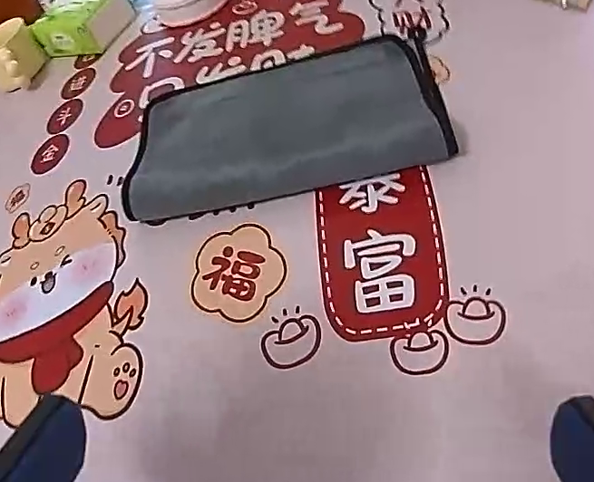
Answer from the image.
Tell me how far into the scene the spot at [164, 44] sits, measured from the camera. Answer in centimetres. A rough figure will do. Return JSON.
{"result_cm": 69}
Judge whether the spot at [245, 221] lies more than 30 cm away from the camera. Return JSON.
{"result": true}
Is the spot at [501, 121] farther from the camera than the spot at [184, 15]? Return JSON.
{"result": false}
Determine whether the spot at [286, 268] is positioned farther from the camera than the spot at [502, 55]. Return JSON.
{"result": false}
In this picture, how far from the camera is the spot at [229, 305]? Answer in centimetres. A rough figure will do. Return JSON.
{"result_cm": 43}
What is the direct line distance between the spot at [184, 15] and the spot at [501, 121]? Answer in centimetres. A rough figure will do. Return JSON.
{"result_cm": 45}
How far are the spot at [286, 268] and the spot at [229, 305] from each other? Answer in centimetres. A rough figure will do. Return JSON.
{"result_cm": 5}
